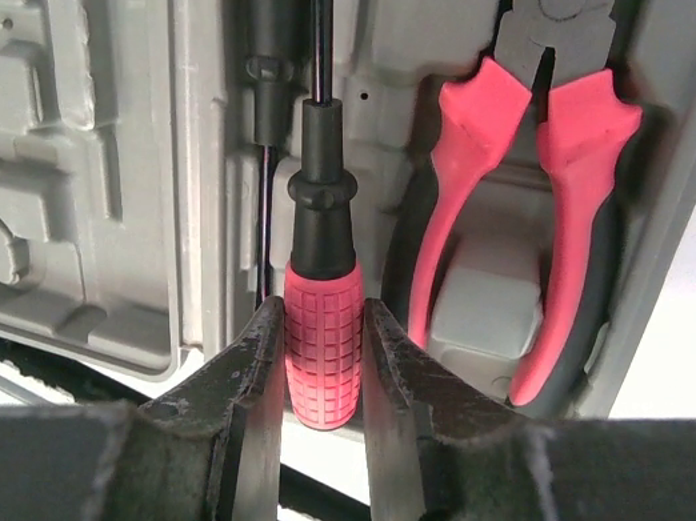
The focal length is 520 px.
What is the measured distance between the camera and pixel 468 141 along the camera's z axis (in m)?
0.12

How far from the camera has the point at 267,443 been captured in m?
0.09

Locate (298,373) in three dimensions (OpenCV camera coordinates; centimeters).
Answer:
(-1.4, 3.1, 14.3)

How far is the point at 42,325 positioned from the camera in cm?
19.5

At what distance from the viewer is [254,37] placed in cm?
13.2

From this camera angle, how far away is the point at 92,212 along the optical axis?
0.18 meters

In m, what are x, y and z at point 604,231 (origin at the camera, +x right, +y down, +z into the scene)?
(0.060, -0.007, 0.123)

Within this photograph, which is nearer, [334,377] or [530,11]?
[530,11]

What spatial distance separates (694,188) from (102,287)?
191 mm

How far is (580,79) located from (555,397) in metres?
0.08

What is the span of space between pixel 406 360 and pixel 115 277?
5.48 inches

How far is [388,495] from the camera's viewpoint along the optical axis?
0.09 m

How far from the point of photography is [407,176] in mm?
137

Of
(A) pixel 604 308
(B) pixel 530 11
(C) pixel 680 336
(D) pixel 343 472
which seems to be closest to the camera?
(B) pixel 530 11

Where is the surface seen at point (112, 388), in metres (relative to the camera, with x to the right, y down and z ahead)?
(-0.107, 0.058, 0.235)

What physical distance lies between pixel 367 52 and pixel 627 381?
12.5 centimetres

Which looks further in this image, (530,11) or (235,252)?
(235,252)

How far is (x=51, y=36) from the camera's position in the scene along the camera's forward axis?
149 millimetres

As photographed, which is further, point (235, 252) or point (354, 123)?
point (235, 252)

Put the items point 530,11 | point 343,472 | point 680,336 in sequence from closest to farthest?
point 530,11 → point 680,336 → point 343,472

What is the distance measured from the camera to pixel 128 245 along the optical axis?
7.37 inches

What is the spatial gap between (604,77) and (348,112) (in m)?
0.06

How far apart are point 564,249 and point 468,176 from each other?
1.15 inches
